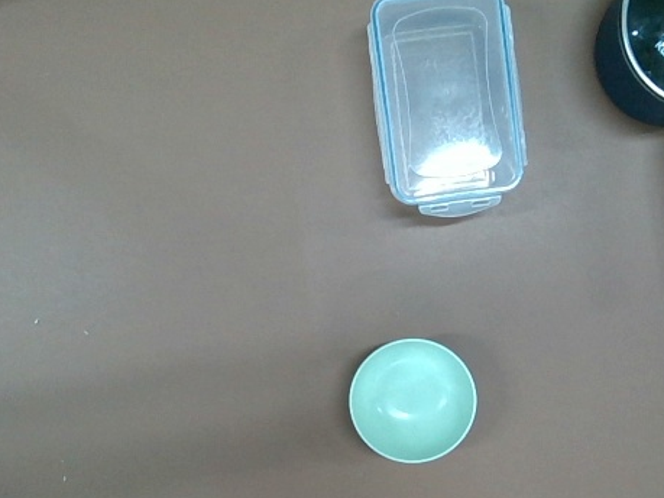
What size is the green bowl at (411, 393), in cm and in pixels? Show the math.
Real size ~ 14.0 cm
Edge pixels: (349, 401), (476, 401)
Size in the image = 476 - 349 = 127 px
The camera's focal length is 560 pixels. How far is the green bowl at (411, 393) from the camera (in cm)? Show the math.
Depth = focal length * real size / size in the image = 560 * 14.0 / 127 = 61.7 cm
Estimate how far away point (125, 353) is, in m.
0.640
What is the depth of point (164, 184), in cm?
62.0
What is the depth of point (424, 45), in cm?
54.1
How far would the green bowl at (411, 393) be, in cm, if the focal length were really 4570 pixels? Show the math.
Depth = focal length * real size / size in the image = 4570 * 14.0 / 127 = 503.8 cm
